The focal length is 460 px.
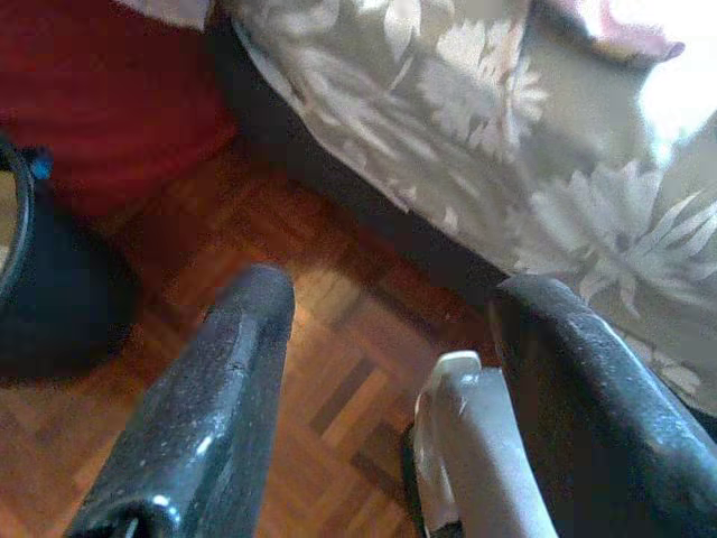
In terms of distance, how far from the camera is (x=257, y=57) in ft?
1.519

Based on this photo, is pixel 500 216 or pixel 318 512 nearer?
pixel 500 216

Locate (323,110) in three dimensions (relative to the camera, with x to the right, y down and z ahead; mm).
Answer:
(-34, -153, 439)

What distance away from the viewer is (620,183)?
0.972 feet

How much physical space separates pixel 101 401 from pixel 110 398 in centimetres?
1.2

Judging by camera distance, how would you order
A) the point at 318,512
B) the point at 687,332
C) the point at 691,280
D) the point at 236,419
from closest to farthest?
the point at 236,419 < the point at 691,280 < the point at 687,332 < the point at 318,512

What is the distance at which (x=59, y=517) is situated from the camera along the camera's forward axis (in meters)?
0.586

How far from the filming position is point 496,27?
0.298 metres

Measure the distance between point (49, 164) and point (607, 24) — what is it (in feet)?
1.661

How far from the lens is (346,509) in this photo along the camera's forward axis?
0.592 metres

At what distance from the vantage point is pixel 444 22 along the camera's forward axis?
12.20 inches

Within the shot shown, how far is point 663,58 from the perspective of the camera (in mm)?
264

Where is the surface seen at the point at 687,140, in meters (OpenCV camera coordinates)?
(0.203, -0.078, 0.276)

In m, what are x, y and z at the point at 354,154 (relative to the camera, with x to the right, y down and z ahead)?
(-0.004, -0.118, 0.472)

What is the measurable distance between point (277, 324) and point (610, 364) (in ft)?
0.172

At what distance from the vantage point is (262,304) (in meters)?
0.078

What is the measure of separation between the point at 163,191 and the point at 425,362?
510 mm

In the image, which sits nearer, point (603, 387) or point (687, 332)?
point (603, 387)

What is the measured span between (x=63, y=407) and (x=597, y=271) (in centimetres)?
68.4

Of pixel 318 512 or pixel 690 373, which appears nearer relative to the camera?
pixel 690 373

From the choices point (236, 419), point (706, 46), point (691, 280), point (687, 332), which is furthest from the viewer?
point (687, 332)

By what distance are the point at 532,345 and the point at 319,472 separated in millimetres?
591

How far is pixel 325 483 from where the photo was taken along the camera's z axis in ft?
1.969
